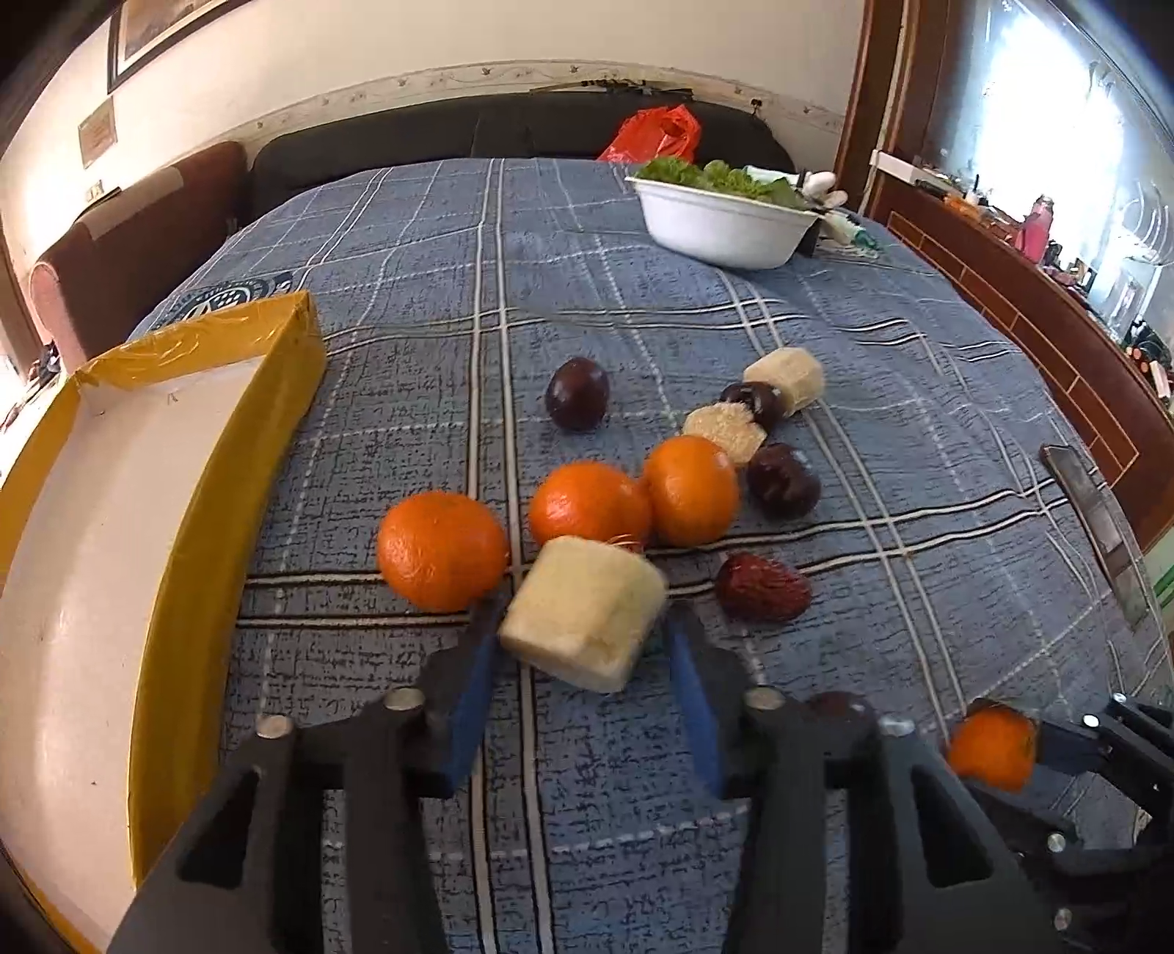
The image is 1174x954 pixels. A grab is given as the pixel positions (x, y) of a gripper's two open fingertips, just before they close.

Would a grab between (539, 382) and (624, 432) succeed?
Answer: Yes

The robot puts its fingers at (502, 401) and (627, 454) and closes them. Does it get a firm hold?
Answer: No

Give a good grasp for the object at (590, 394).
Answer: [[520, 402], [634, 409]]

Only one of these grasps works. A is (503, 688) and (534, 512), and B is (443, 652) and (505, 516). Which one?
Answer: B

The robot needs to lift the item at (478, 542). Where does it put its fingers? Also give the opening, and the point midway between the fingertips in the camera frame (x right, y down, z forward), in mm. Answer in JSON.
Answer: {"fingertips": [[361, 606], [537, 535]], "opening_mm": 60, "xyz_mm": [-41, 23, 131]}

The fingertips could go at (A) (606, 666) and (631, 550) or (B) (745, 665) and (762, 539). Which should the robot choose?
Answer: B

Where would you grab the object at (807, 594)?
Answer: [[748, 655], [768, 551]]

